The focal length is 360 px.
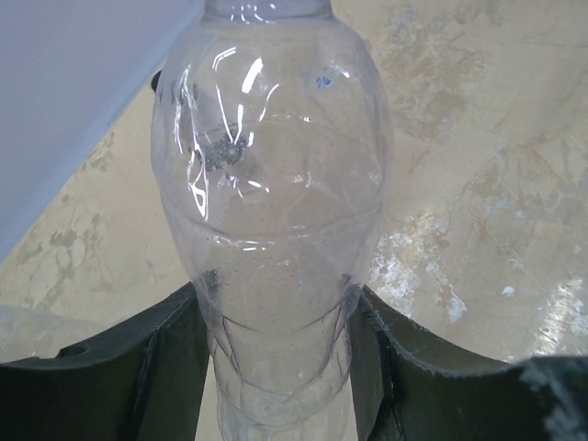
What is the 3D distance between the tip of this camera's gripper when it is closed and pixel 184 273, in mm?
297

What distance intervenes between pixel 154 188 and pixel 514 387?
0.502 meters

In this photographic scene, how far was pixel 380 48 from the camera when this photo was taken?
0.475 meters

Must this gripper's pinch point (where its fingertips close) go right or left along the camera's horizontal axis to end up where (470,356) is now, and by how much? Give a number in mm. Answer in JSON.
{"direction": "right", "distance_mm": 44}

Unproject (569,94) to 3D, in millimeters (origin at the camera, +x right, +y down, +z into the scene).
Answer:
(284, -136, 374)

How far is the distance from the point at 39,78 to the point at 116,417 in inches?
23.51

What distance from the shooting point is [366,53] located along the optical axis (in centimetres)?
47.7

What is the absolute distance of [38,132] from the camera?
52.0cm

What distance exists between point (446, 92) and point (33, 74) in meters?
0.550

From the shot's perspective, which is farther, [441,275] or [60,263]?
[60,263]

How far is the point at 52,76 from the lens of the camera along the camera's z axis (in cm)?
51.0

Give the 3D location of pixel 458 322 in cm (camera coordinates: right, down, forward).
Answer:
(14.0, 8.8, 31.4)

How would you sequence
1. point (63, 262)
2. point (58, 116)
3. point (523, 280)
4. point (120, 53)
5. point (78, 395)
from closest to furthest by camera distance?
point (78, 395) → point (523, 280) → point (63, 262) → point (58, 116) → point (120, 53)

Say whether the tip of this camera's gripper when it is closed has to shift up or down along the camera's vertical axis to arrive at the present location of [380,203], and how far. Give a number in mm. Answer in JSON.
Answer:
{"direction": "up", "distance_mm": 46}

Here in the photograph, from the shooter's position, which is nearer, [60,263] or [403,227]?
[403,227]

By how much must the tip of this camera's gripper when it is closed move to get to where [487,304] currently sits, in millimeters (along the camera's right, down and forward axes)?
(174, 47, 165)

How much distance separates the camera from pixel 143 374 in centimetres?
7.5

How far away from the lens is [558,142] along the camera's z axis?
356 millimetres

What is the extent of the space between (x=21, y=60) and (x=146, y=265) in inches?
12.97

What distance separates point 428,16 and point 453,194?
27.1 centimetres

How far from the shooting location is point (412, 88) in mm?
434

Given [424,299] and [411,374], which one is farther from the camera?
[424,299]

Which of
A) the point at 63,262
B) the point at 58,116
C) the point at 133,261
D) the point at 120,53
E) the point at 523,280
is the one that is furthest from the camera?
the point at 120,53

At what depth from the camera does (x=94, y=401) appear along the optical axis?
5.7 cm

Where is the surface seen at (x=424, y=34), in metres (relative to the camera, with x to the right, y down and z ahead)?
(0.163, -0.248, 0.465)

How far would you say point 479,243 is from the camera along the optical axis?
1.106 feet
